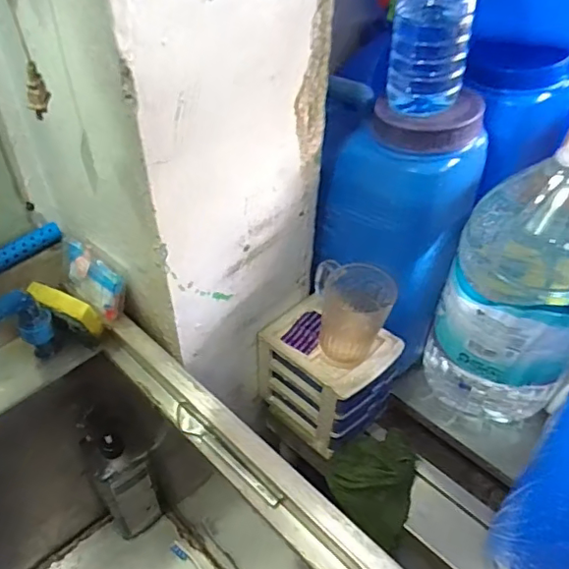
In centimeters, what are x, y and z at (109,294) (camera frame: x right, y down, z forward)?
(-22.9, 1.4, 69.8)

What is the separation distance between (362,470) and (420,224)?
354mm

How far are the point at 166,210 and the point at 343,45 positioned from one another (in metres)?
0.570

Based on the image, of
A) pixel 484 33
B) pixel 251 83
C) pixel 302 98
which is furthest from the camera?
pixel 484 33

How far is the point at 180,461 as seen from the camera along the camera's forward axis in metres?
0.887

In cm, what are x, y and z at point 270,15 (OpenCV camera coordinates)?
(-1.8, -24.8, 56.0)

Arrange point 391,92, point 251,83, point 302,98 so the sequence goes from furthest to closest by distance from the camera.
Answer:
point 391,92 → point 302,98 → point 251,83

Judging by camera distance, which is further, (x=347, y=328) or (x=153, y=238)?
(x=347, y=328)

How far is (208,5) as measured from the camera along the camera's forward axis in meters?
0.500

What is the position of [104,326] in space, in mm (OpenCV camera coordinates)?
(-242, 57, 712)

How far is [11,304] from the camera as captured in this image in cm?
63.6

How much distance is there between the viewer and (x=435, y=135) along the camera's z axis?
0.714 meters

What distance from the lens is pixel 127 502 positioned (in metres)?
0.835

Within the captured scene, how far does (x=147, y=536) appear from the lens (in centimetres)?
92.7

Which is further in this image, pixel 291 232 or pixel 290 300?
pixel 290 300

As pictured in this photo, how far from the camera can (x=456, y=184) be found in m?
0.748

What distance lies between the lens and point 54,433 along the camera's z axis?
2.406 ft

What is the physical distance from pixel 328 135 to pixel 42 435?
61.9 cm

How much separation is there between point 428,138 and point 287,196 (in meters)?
0.177

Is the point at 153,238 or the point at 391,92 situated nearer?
the point at 153,238

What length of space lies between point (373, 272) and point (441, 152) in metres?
0.165

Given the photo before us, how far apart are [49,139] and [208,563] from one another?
0.706m

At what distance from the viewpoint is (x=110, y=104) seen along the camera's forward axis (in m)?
0.516
